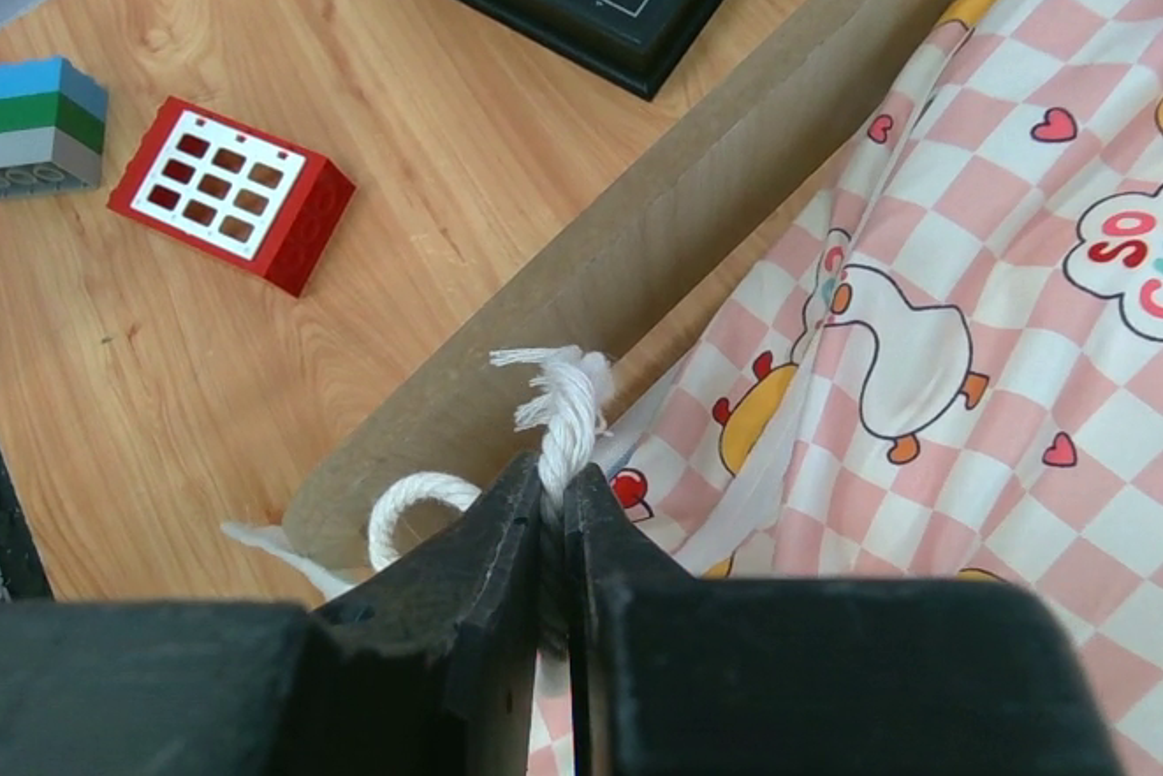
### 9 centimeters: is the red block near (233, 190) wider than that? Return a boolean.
False

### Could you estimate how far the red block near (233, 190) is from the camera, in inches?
It's roughly 13.8 inches from the lens.

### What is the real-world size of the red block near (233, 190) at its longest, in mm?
Somewhere around 101 millimeters.

